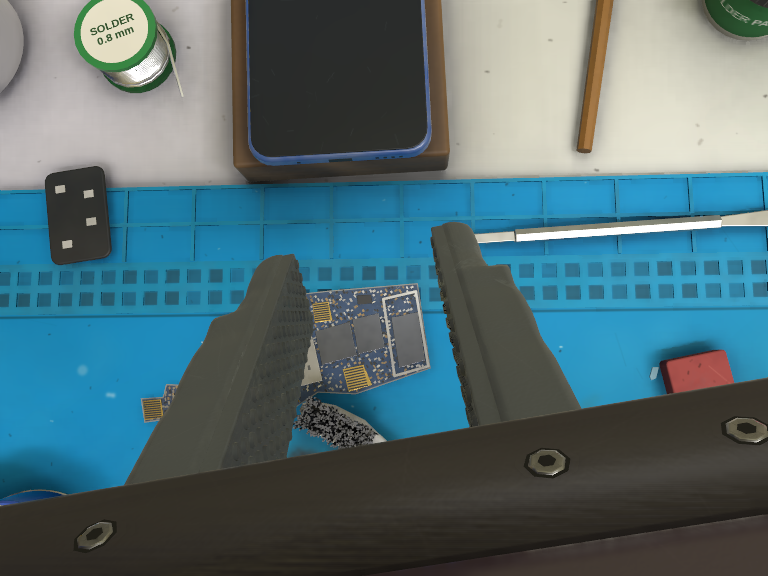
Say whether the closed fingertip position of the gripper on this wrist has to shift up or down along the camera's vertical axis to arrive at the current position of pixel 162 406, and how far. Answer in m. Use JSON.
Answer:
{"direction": "down", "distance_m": 0.051}

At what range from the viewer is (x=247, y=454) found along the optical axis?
110mm

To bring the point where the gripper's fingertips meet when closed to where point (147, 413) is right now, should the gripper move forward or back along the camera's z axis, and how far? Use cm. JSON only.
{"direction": "forward", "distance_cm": 6.9}

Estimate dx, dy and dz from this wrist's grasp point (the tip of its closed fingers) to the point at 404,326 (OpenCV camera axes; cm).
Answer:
(1.2, 1.9, 6.7)

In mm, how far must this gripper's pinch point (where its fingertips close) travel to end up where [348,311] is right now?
71

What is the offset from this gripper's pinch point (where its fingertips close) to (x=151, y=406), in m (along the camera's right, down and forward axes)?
(-0.090, 0.051, 0.069)

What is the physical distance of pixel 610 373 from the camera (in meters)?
0.248

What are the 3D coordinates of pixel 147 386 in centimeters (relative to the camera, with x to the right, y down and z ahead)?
(-9.6, 4.0, 25.8)

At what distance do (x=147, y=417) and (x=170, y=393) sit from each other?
1.3cm

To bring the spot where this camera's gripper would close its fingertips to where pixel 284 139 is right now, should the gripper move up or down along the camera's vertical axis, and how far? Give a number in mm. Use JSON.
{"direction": "up", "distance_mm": 53}

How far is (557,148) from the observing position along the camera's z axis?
263 millimetres

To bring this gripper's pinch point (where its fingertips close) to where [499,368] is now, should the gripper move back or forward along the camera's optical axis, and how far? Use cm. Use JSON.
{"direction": "back", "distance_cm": 8.2}

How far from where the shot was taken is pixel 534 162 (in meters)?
0.263

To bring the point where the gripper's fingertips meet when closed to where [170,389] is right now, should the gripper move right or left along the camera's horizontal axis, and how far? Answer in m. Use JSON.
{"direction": "left", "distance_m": 0.082}

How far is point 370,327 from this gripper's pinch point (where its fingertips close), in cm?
7.0

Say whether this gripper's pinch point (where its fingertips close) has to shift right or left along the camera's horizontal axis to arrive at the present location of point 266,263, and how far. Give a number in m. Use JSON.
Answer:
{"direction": "left", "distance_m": 0.029}

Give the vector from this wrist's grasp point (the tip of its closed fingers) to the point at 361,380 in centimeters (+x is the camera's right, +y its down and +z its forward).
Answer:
(-0.5, 4.0, 6.6)

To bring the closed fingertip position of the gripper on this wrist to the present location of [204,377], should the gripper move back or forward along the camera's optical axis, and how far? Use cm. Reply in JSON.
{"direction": "back", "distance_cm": 6.4}
